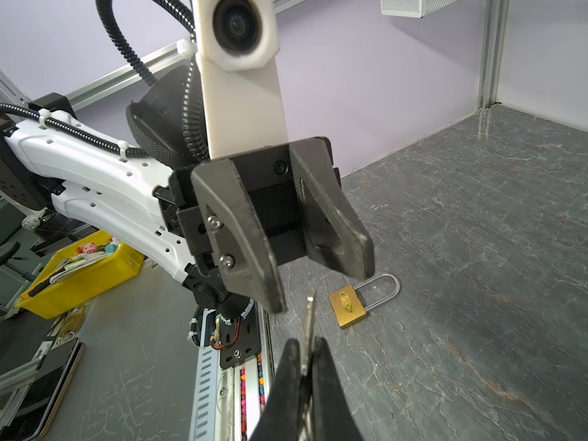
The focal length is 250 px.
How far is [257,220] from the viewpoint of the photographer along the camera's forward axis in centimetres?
10.2

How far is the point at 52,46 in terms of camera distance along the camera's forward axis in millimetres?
466

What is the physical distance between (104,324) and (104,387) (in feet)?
0.54

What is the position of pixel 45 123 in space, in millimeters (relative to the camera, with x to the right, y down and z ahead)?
(-281, -103, 289)

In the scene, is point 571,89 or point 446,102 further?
point 446,102

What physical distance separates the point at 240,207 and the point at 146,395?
0.50 metres

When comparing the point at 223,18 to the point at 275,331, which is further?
the point at 275,331

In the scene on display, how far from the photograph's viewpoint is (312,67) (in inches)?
22.00

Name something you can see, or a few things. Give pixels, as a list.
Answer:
- key (309,321)

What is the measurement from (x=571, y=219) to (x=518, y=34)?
45.5 cm

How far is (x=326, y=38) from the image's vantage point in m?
0.53

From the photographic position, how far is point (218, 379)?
413mm

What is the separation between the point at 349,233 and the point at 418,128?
0.73 metres

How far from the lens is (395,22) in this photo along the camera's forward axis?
1.772 feet

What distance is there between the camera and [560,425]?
241mm

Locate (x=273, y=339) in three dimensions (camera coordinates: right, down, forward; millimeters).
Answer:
(-33, 188, 427)

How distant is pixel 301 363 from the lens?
0.08 m

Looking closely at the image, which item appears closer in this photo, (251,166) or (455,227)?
(251,166)
